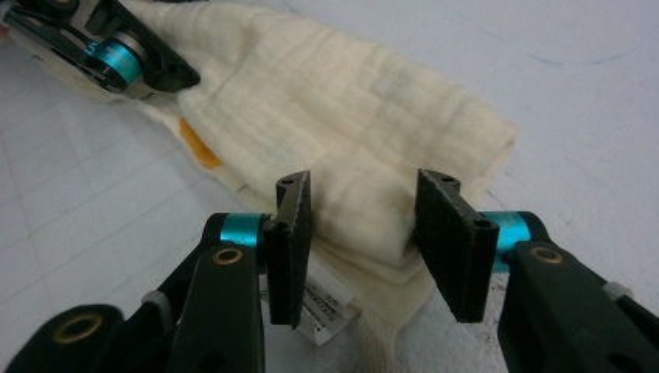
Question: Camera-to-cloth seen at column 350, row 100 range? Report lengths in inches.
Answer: 4.4

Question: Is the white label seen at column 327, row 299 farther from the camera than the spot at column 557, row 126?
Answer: no

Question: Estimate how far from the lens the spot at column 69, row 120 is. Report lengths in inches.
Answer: 5.7

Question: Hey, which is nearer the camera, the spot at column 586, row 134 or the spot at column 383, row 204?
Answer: spot at column 383, row 204

